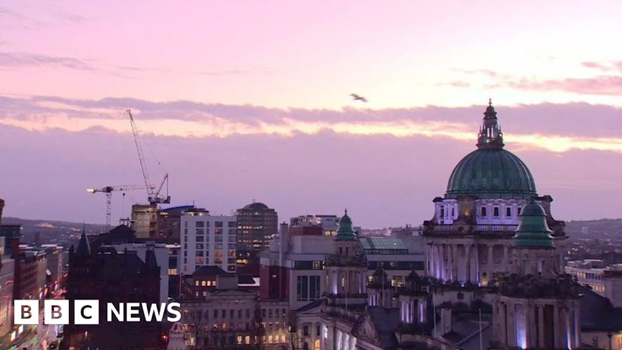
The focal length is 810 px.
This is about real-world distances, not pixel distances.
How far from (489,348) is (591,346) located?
14545 millimetres

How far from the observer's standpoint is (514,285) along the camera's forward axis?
220ft

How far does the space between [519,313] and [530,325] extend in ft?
4.26

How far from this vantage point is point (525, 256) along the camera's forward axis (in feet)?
230

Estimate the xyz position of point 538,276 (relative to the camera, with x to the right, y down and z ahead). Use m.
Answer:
(18.82, 8.42, 67.06)

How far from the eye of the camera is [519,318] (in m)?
66.4

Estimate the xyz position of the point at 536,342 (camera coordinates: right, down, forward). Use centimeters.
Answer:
(1819, 1352, 6550)

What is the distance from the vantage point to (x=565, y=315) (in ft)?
217

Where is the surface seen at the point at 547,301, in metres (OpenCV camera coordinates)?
(19.23, 10.26, 66.00)

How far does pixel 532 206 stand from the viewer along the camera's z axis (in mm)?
73562

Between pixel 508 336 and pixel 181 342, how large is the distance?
2744cm

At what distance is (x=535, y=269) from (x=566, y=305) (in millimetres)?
4189

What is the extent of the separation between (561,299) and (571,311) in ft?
4.60

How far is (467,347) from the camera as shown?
257 ft

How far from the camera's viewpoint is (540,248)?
7000 cm

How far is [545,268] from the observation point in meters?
68.9

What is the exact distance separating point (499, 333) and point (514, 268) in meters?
6.14

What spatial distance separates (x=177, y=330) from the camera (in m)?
71.4
